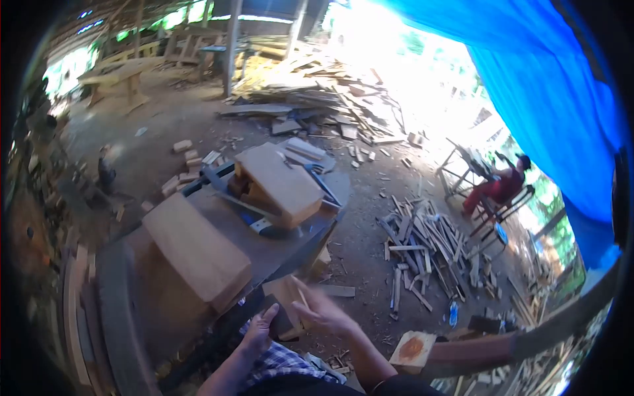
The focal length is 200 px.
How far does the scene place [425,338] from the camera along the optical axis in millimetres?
901

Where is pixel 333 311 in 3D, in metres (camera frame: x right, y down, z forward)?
(0.033, 0.229, 0.367)

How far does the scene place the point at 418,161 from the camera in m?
2.736

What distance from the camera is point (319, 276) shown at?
3.871 ft

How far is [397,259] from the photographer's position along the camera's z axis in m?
1.500

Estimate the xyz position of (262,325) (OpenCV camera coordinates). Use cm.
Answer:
(-11.2, 25.7, 34.3)

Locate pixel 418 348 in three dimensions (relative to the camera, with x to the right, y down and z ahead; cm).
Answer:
(62.2, 91.9, 87.5)

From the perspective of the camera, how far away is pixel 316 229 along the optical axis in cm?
68.6

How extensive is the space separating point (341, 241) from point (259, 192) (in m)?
0.978

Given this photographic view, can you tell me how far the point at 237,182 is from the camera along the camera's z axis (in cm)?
69.8

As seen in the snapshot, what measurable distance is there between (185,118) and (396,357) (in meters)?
3.058

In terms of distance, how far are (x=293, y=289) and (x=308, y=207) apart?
273 mm

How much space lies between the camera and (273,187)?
641 millimetres

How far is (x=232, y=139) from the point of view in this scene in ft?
6.220

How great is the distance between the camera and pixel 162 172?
1323 millimetres

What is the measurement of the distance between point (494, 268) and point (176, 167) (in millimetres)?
3907
